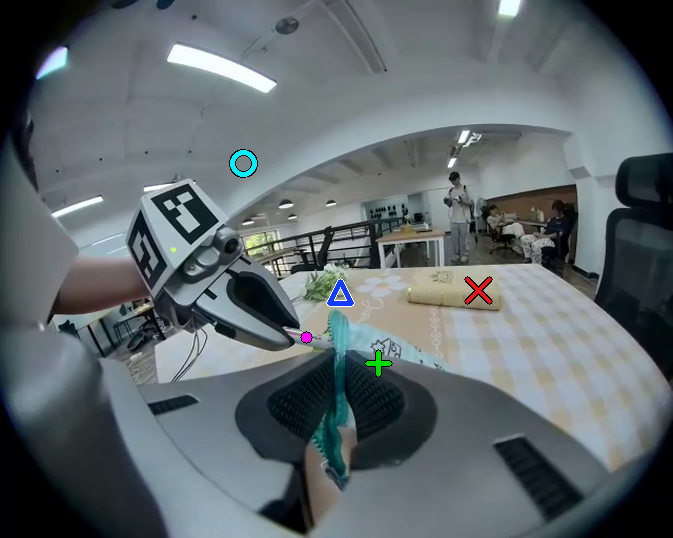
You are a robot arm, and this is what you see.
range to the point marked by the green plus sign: 3.3 inches
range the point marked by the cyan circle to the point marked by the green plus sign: 188.8 inches
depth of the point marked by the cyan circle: 124.0 inches
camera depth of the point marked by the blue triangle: 20.1 inches
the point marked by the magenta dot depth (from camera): 6.1 inches
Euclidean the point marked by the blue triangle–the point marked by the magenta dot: 14.1 inches
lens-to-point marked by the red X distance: 11.2 inches
